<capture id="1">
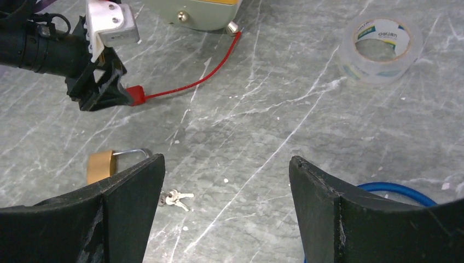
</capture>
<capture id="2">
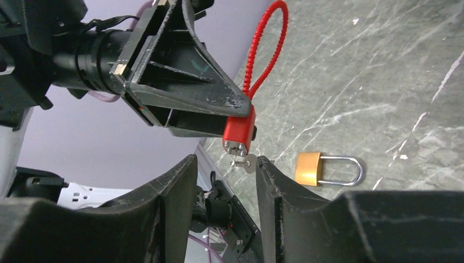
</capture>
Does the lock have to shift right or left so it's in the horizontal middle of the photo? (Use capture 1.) right
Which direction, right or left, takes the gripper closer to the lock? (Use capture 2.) right
